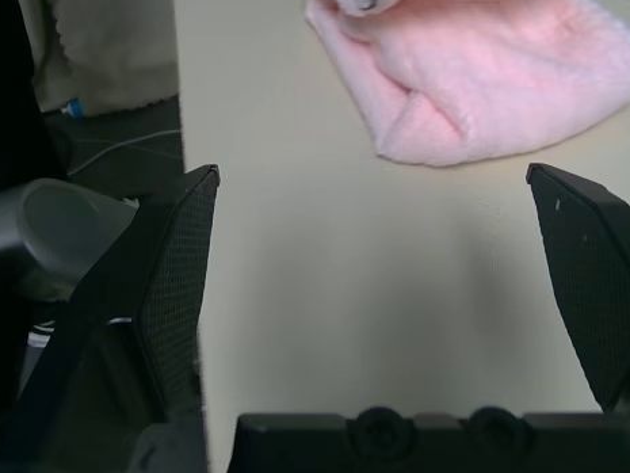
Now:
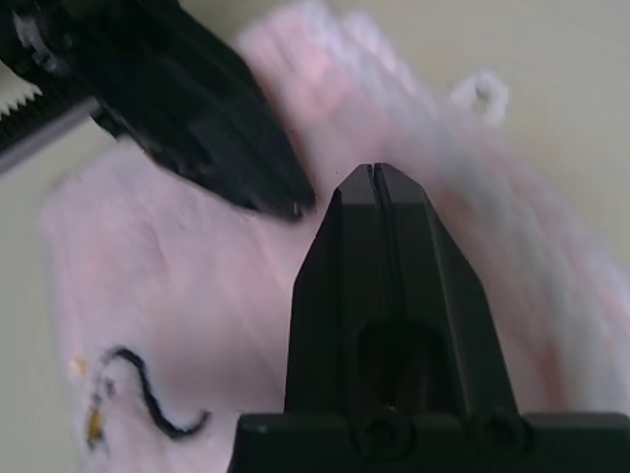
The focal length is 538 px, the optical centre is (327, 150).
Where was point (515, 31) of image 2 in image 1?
out of view
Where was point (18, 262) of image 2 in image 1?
[261, 32]
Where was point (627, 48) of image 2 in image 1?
out of view
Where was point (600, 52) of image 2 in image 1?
out of view
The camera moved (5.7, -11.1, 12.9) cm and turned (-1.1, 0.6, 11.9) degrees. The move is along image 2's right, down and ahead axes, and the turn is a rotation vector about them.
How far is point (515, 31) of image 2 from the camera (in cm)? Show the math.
Match in image 1: out of view, so can't triangulate
Depth by eye ≈ 21.5 cm
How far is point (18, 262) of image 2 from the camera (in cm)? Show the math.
Match in image 1: (261, 32)
Lens distortion: small
With the camera's turn undone = (261, 32) rotated by (1.1, -0.6, -11.9) degrees = (231, 38)
Shift in y = 38 − 262 = -224 px
Pixels from centre = 38 − 150 = -112 px
Depth = (focal length × move down − pixels from centre × move ahead) ÷ shift = (538 × (-11.1) − (-112) × 12.9) ÷ (-224) = (-5971.8 − (-1444.8)) ÷ (-224) = -4527 ÷ (-224) = 20.2 cm
